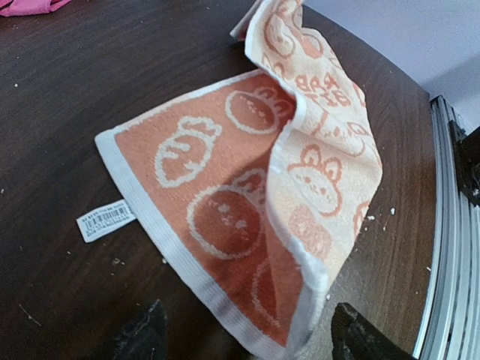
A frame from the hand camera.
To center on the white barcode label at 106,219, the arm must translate left.
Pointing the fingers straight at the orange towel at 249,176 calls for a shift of 0 millimetres left and 22 millimetres up.
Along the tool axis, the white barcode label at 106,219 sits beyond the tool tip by 48 millimetres.
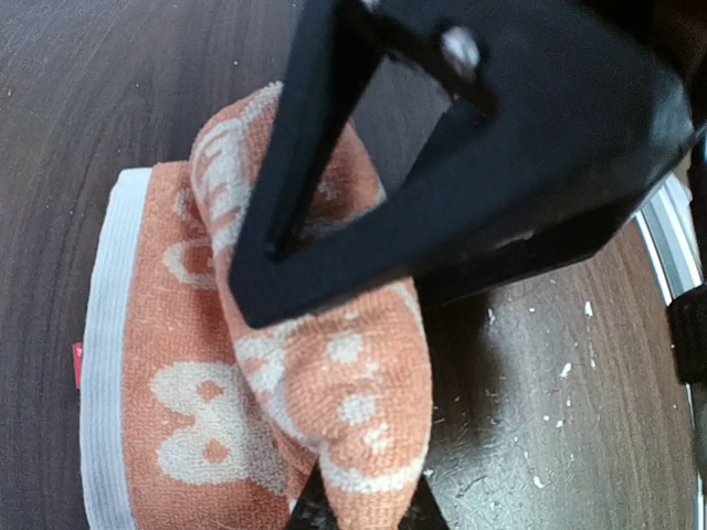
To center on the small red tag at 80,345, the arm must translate left.
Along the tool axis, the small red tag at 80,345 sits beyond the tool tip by 22 millimetres.
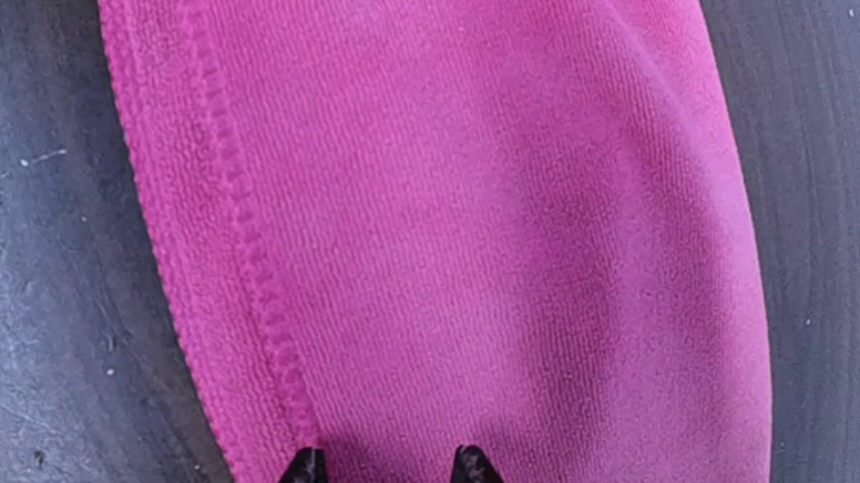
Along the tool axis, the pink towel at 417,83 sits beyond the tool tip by 39 millimetres.
